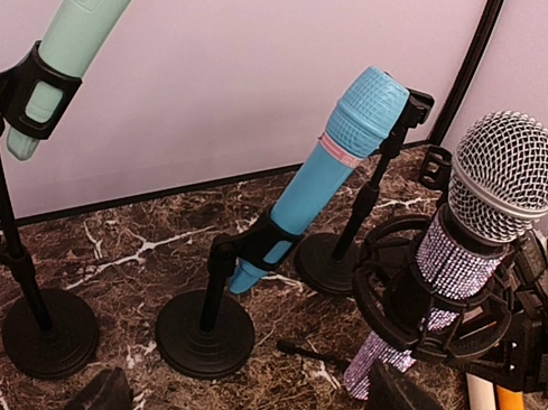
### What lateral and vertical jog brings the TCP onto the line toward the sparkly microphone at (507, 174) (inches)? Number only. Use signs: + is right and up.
+4.1, +1.5

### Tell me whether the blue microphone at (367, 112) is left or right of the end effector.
right

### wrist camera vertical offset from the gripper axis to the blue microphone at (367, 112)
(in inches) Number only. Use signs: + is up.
+1.2

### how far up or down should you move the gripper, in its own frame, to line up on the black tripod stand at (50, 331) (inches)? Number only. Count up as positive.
-7.9

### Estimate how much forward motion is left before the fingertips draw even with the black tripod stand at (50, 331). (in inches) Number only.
7.9

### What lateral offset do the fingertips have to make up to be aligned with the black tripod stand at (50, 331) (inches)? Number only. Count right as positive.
-8.1

